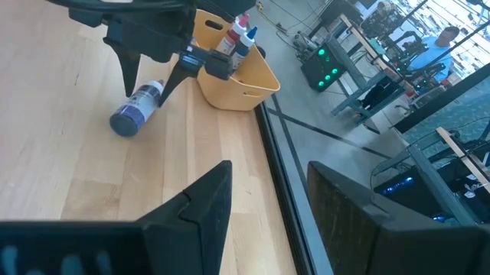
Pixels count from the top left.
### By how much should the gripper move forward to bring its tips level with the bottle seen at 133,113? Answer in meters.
approx. 0.182 meters

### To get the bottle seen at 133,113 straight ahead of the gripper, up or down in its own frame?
down

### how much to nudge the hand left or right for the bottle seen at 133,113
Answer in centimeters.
left 14.0 centimeters

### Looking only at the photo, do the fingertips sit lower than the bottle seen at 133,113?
yes

